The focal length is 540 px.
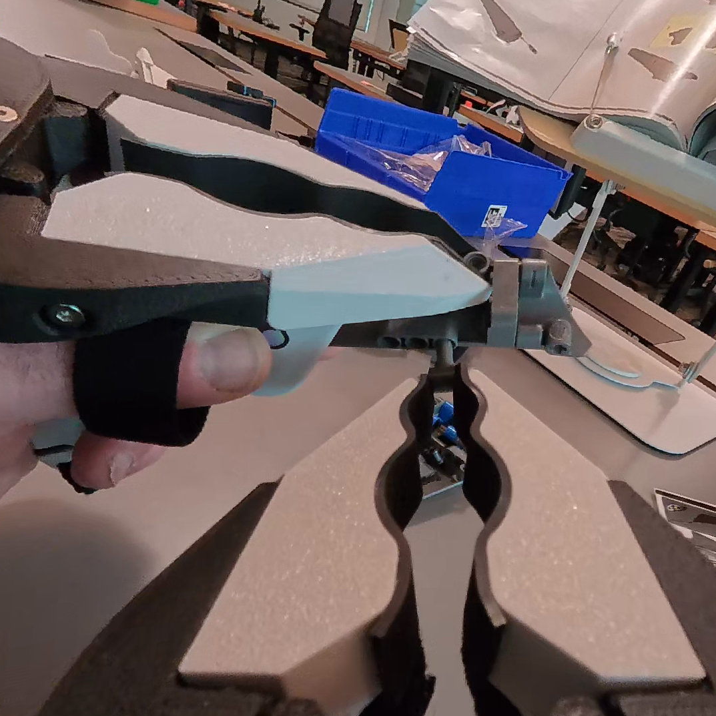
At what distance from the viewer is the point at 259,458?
273 mm

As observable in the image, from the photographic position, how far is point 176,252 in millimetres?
117

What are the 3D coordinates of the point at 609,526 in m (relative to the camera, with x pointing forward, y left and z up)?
(0.076, -0.040, -0.027)

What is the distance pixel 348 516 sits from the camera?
0.277 feet

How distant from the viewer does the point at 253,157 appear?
0.488 ft

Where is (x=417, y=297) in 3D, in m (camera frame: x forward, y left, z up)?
(0.137, -0.017, 0.014)

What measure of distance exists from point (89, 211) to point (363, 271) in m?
0.055

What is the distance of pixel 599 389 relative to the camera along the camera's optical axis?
42.5 cm

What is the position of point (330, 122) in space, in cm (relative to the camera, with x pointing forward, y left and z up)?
(74.8, 2.2, 29.2)

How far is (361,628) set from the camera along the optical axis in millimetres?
65

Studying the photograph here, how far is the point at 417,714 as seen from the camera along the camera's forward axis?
0.173 meters

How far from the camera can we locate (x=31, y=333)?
11.1cm

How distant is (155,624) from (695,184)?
0.418 m

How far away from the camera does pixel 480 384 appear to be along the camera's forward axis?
0.392ft
